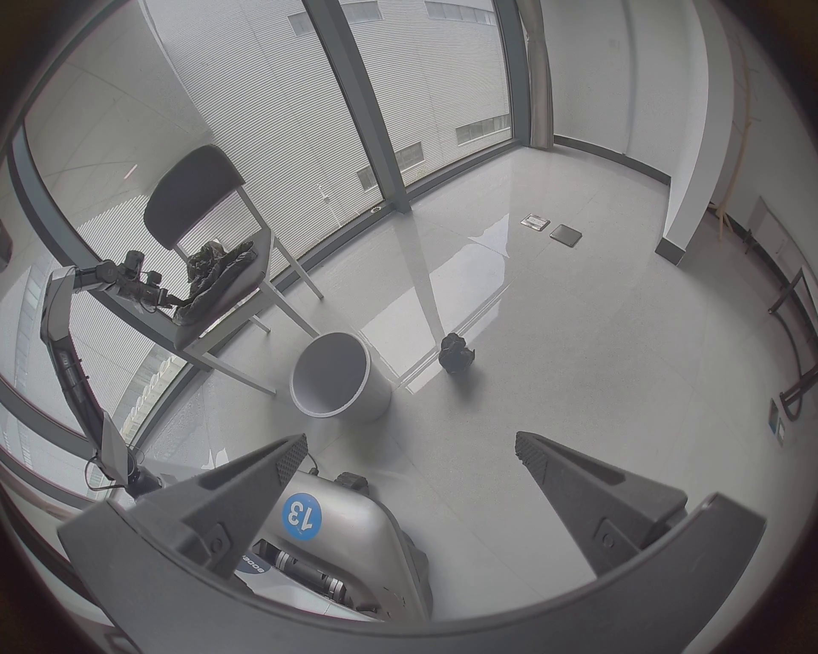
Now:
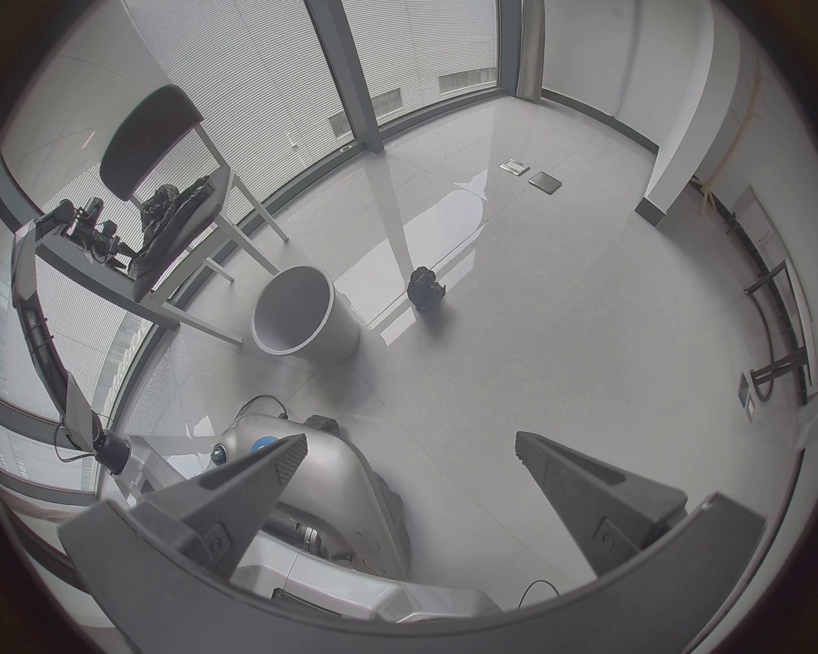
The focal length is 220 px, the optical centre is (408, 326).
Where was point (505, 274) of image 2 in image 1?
[531, 333]
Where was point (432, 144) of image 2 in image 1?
[456, 203]
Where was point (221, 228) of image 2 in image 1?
[262, 291]
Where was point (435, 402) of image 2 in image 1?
[464, 463]
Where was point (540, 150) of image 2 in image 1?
[558, 201]
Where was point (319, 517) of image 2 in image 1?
[347, 570]
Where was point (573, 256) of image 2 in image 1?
[598, 309]
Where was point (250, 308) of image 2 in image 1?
[287, 364]
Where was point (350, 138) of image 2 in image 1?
[379, 198]
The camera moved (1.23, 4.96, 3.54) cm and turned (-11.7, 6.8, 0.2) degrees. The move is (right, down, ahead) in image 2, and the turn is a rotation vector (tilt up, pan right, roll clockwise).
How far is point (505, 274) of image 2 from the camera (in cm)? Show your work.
Match in image 1: (531, 333)
Lens distortion: too large to triangulate
Depth: about 67.4 cm
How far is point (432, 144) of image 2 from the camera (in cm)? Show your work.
Match in image 1: (456, 203)
Lens distortion: too large to triangulate
Depth: about 100.9 cm
